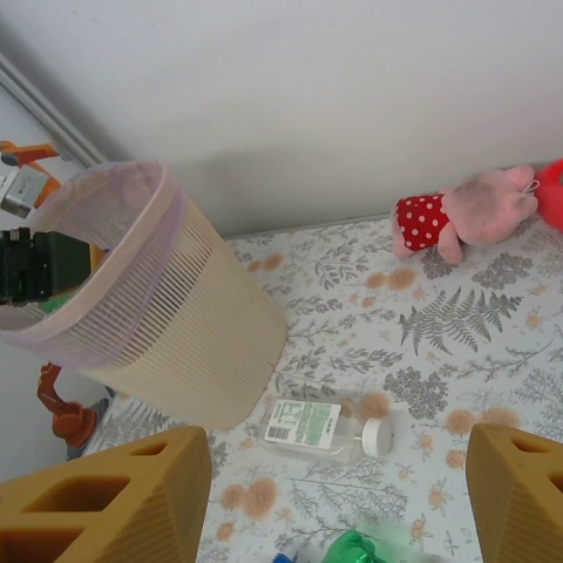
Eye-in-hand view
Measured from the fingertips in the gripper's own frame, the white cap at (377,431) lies 0.044 m right, 0.289 m down and 0.301 m forward.
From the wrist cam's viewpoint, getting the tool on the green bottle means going down.
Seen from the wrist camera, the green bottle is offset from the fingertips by 0.014 m right.
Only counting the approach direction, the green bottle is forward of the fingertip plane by 0.204 m.
